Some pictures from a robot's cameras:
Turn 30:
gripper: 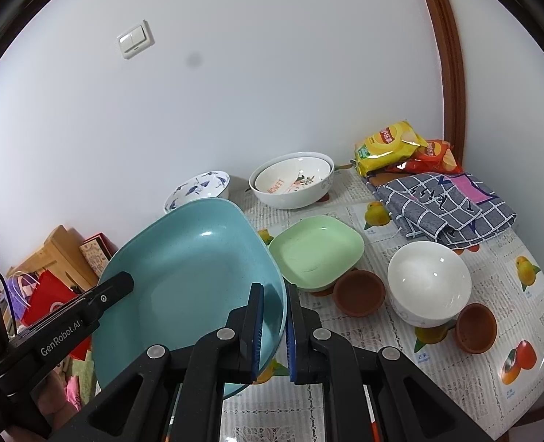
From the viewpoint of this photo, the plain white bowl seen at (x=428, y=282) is 10 inches away.
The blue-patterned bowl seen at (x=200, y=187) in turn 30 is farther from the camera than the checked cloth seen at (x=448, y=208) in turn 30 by 10 inches.
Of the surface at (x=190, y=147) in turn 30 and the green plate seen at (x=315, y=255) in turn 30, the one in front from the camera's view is the green plate seen at (x=315, y=255) in turn 30.
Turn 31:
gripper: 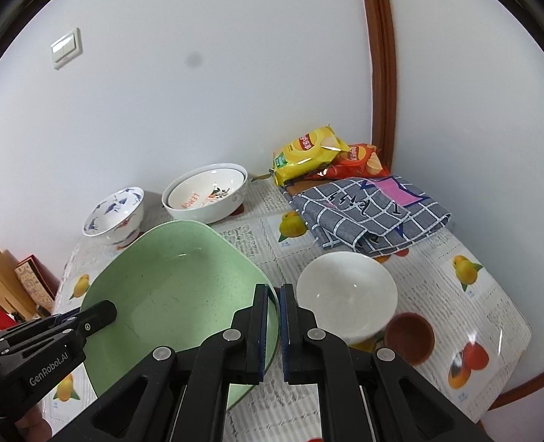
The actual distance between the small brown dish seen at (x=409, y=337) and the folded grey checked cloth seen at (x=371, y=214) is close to 9 inches.
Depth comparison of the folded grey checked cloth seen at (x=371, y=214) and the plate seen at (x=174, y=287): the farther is the folded grey checked cloth.
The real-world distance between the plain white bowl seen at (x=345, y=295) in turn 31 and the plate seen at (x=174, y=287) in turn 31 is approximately 9 inches.
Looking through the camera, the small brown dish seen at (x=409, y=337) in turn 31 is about 8 inches away.
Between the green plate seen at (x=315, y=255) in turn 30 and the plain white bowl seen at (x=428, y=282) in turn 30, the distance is 8 inches.
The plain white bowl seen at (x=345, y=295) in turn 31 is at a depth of 11 inches.
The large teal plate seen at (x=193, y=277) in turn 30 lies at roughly 6 inches from the camera.
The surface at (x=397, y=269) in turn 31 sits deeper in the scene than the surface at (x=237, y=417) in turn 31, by 5 inches.
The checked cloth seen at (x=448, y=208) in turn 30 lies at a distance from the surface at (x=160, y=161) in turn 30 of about 28 inches.
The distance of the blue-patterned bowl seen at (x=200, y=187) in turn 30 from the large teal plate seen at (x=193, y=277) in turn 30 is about 19 inches.
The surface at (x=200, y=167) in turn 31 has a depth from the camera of 22 inches.
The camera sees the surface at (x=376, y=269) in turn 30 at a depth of 13 inches.
